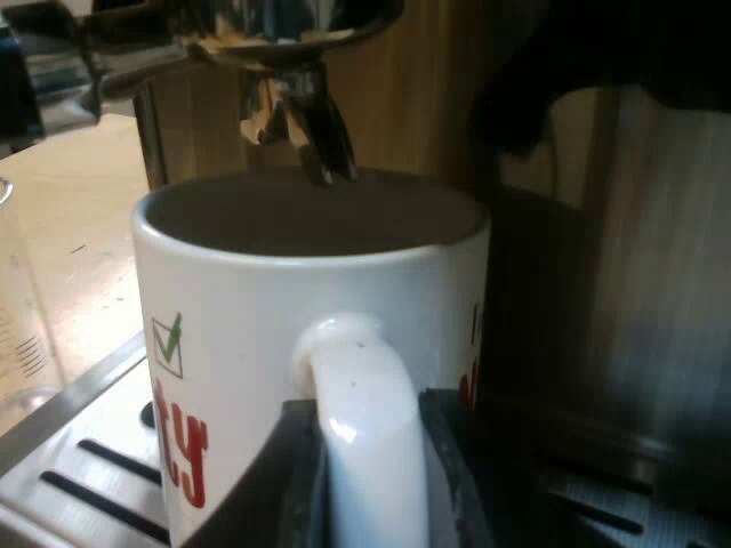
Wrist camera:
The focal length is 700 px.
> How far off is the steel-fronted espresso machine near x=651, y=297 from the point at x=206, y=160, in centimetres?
Approx. 15.1 cm.
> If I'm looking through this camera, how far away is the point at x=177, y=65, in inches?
Approx. 6.0 in.
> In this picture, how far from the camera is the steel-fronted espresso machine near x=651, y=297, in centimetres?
Approx. 19.9 cm.
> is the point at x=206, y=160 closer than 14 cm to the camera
No.
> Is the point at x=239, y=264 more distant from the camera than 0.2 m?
No.
